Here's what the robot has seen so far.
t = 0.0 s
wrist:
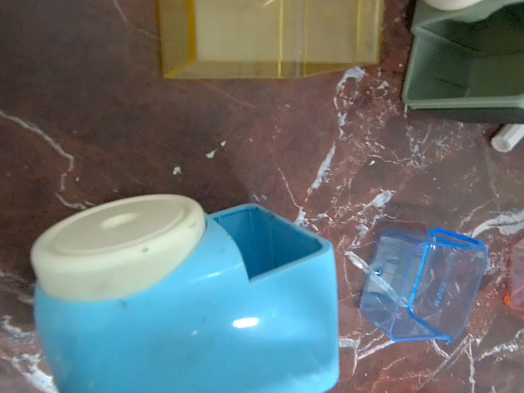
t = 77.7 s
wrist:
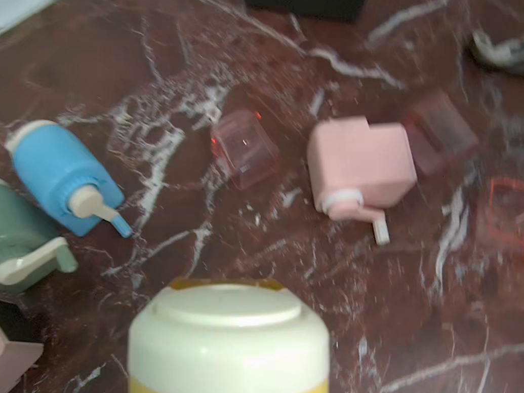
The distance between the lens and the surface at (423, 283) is 319 millimetres.
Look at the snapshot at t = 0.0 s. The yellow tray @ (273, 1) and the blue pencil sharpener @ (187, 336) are 83 millimetres apart.
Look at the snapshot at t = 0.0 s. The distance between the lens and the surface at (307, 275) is 98 millimetres.
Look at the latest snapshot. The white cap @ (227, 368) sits 64 millimetres from the camera.
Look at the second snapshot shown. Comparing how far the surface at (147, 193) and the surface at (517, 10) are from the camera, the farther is the surface at (517, 10).
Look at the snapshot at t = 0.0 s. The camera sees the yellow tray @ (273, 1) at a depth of 91 millimetres.
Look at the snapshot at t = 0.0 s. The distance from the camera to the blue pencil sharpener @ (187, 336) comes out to 82 millimetres.
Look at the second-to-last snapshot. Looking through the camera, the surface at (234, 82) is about 136 millimetres away.
